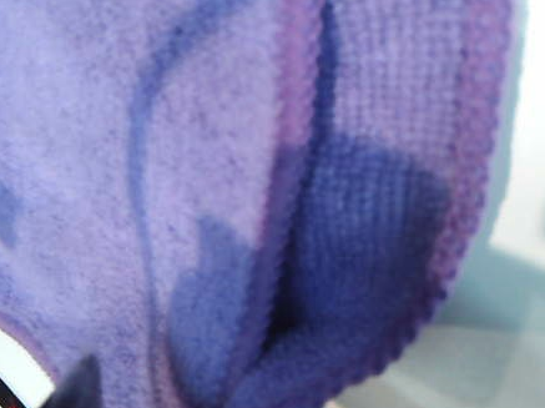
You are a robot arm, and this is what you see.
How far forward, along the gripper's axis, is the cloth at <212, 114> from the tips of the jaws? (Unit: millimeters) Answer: 17 millimeters
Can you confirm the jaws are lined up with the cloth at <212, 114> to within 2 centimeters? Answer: No
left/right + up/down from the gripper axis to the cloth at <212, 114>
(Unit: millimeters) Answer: 4 millimeters right, 37 millimeters up
